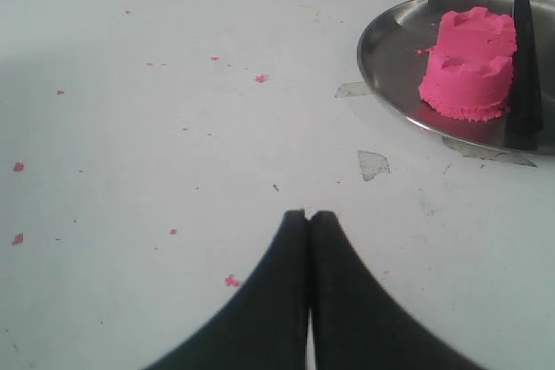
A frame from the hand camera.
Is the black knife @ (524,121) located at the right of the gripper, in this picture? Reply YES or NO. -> YES
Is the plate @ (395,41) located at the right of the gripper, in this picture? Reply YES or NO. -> YES
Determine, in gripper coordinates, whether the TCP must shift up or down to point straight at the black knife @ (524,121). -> down
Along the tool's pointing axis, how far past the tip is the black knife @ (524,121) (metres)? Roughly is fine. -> 0.24 m
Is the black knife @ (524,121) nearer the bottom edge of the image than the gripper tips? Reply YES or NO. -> NO
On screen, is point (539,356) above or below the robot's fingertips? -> below
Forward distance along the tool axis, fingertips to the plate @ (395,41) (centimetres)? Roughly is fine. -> 37 cm
